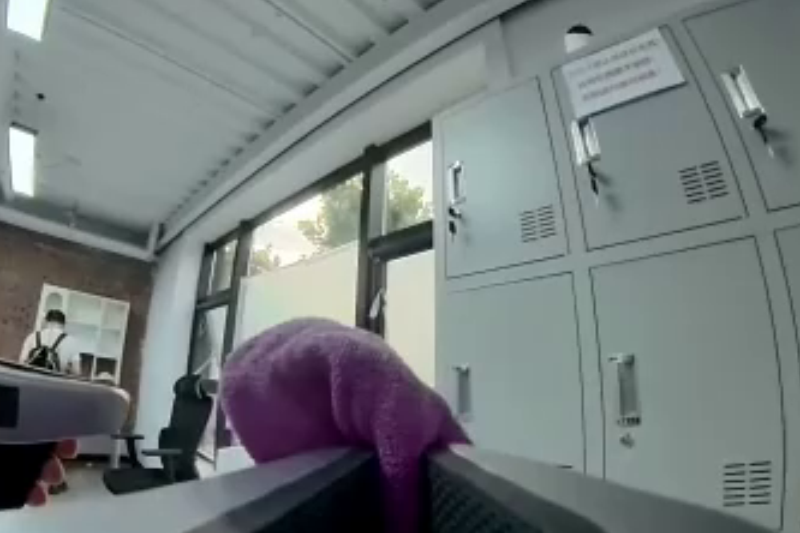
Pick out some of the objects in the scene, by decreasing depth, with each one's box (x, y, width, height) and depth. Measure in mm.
white shelf: [36, 283, 94, 101]; 3264 mm
black office chair: [103, 375, 111, 120]; 2180 mm
grey metal locker: [437, 82, 130, 197]; 716 mm
grey metal locker: [437, 274, 147, 197]; 624 mm
white paper sign: [562, 29, 125, 91]; 578 mm
grey metal locker: [553, 29, 192, 221]; 532 mm
grey metal locker: [591, 240, 192, 288]; 411 mm

